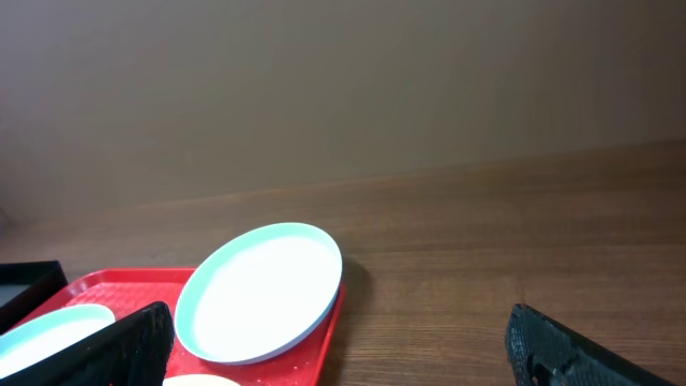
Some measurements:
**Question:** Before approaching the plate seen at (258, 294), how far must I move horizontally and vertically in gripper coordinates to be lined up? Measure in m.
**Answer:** 0.093 meters left, then 0.197 meters down.

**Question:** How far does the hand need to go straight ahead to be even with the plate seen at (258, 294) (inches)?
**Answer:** 9.3 inches.

